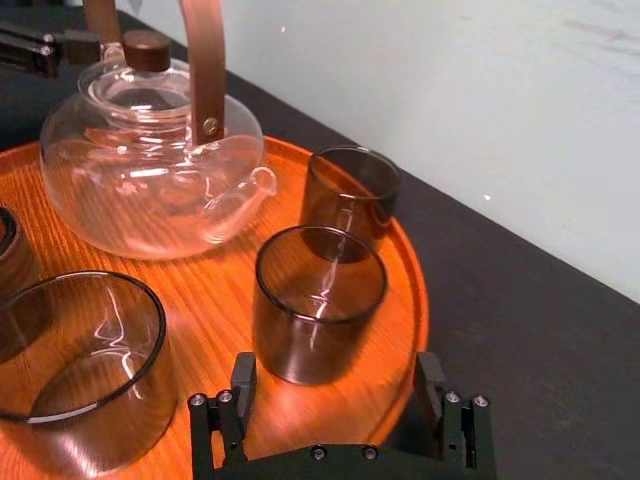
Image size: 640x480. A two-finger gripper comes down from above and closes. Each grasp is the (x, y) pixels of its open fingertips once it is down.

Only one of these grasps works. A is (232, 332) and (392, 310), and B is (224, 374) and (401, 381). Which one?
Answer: A

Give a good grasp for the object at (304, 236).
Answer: [[234, 284], [393, 326]]

